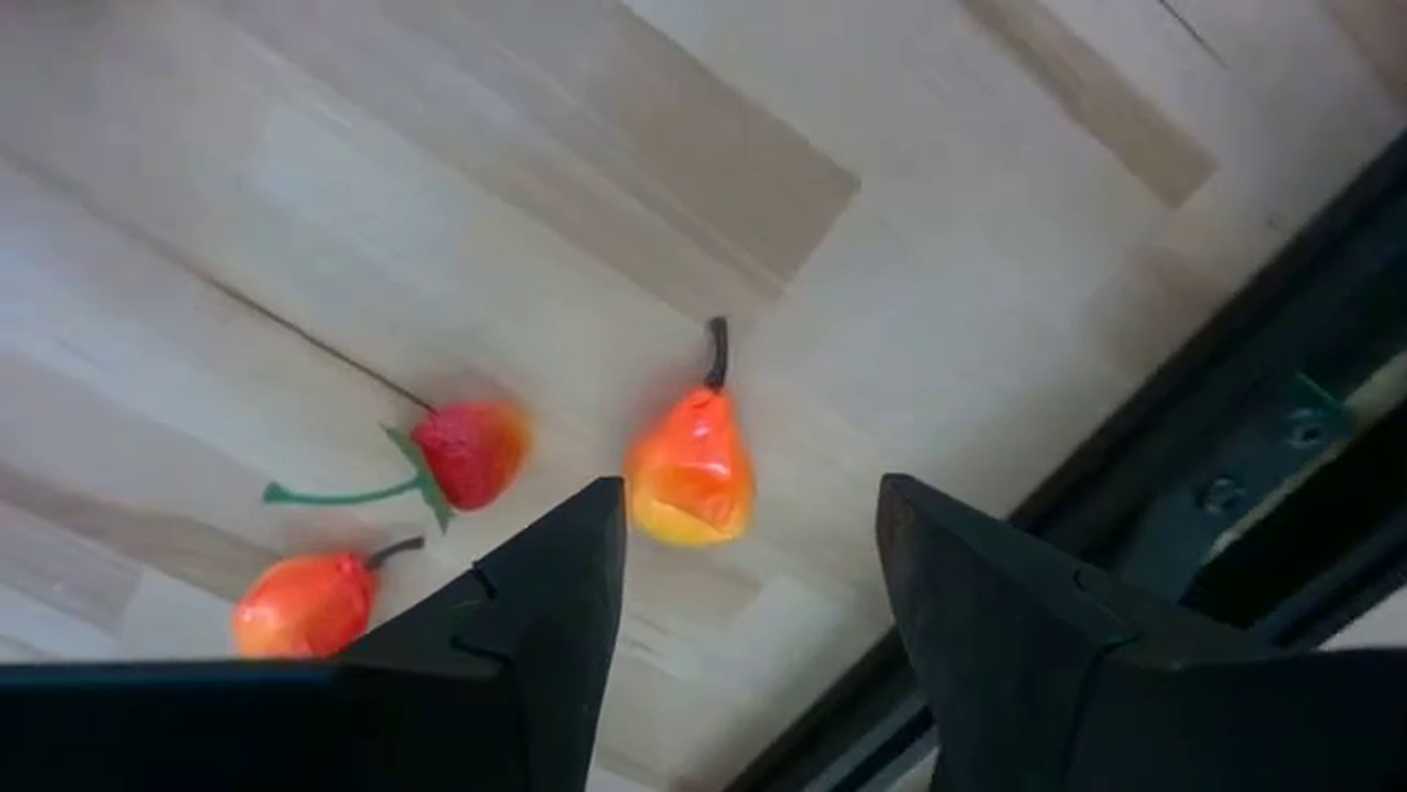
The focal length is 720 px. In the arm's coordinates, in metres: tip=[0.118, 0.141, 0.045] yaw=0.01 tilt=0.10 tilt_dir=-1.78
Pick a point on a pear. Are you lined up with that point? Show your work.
Pear: at (691, 467)
Spot straight below the gripper: (751, 364)
Gap right in the picture ≈ -0.013 m
Gap up in the picture ≈ -0.013 m
Picture right, in the arm's axes = (cos(yaw), sin(yaw)) = (cos(0.01), sin(0.01)) = (1.000, 0.010)
Picture up, in the arm's axes = (-sin(yaw), cos(yaw)) = (-0.010, 1.000)
Move = gap right · picture right + gap up · picture up = -0.013 · (1.000, 0.010) + (-0.013) · (-0.010, 1.000) = (-0.013, -0.013) m
Target = tip + move = (0.118, 0.141) + (-0.013, -0.013) = (0.105, 0.128) m
Distance to move = √((-0.013)² + (-0.013)²) = 0.018 m
Lined up (within 0.02 m)? 0.018 < 0.02, so yes
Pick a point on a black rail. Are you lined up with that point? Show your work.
Black rail: at (1232, 482)
Spot straight below the gripper: (751, 364)
Gap right in the picture ≈ 0.099 m
Gap up in the picture ≈ -0.017 m
Picture right, in the arm's axes = (cos(yaw), sin(yaw)) = (cos(0.01), sin(0.01)) = (1.000, 0.010)
Picture up, in the arm's axes = (-sin(yaw), cos(yaw)) = (-0.010, 1.000)
Move = gap right · picture right + gap up · picture up = 0.099 · (1.000, 0.010) + (-0.017) · (-0.010, 1.000) = (0.099, -0.016) m
Target = tip + move = (0.118, 0.141) + (0.099, -0.016) = (0.217, 0.125) m
Distance to move = √(0.099² + (-0.016)²) = 0.100 m
Lined up (within 0.02 m)? 0.100 ≥ 0.02, so no
